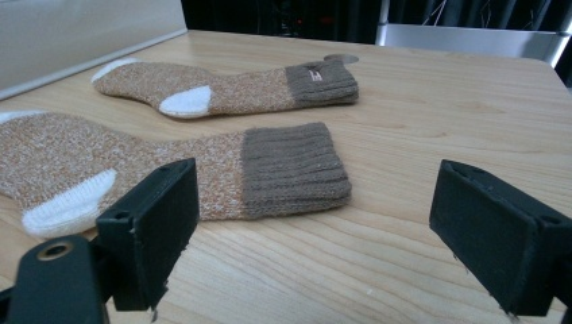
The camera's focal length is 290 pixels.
For my lab report, what is the width of the grey-brown ribbed cuff at pixel 297,182? Report lengths in cm. Number only.
Answer: 6.2
What's the z-distance of the grey-brown ribbed cuff at pixel 297,182 from the camera? Report lengths in cm. Number only.
Answer: 17.5
Please tell me the depth of the sock at pixel 188,92 as seen from the camera. Report lengths in cm. Number only.
Answer: 30.3
